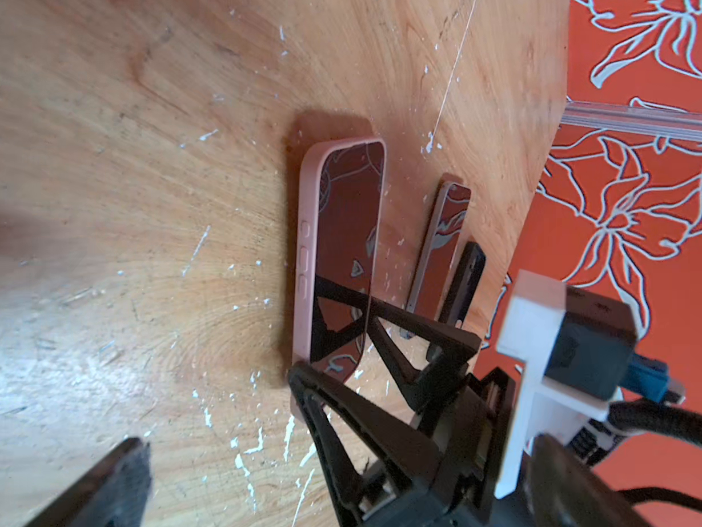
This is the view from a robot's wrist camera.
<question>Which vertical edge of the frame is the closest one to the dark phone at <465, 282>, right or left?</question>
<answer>right</answer>
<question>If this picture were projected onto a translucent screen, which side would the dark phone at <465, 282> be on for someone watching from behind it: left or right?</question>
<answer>left</answer>
